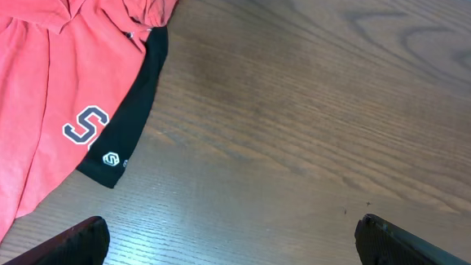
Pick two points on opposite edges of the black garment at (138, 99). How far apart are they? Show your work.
Actual size ≈ 19.2 cm
Edge pixels: (95, 179), (167, 46)
Size in pixels = sqrt((167 - 95)^2 + (179 - 46)^2) = 151 px
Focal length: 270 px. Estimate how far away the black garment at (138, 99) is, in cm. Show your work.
Depth = focal length * actual size / size in pixels = 270 * 19.2 / 151 = 34.3 cm
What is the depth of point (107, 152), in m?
0.323
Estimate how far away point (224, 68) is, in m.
0.364
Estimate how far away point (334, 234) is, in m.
0.374
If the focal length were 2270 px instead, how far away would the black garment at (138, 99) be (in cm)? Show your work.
Depth = focal length * actual size / size in pixels = 2270 * 19.2 / 151 = 288.6 cm
